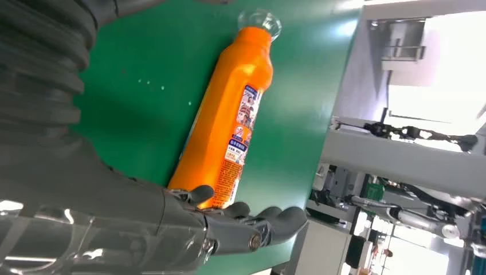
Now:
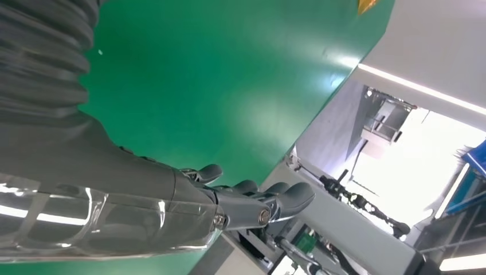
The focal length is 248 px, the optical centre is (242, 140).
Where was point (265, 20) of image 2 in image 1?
[280, 14]
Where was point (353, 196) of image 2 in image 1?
[404, 130]
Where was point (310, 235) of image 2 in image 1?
[374, 183]
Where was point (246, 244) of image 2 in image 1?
[317, 214]
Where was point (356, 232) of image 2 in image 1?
[422, 162]
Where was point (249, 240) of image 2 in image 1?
[319, 210]
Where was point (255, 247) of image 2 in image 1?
[327, 214]
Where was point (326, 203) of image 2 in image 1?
[381, 147]
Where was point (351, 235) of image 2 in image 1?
[419, 167]
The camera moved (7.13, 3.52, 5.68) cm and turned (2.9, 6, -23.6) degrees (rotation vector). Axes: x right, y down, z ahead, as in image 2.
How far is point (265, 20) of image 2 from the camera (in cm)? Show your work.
Match in image 1: (280, 14)
Lens distortion: small
Without the rotation = (280, 14) rotated by (-2.9, -6, 23.6) degrees = (297, 51)
Parallax in x = 297 − 265 = 32 px
Pixels from centre = 297 − 242 = 55 px
Depth = (focal length × move right − pixels from centre × move ahead) ÷ parallax = (248 × 7.13 − 55 × 5.68) ÷ 32 = (1768.24 − 312.4) ÷ 32 = 1455.84 ÷ 32 = 45.5 cm
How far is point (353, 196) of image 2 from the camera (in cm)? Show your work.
Match in image 1: (404, 130)
Lens distortion: small
Without the rotation = (404, 130) rotated by (-2.9, -6, 23.6) degrees = (359, 200)
Parallax in x = 359 − 353 = 6 px, too small to triangulate
Estimated depth ≈ 160.5 cm
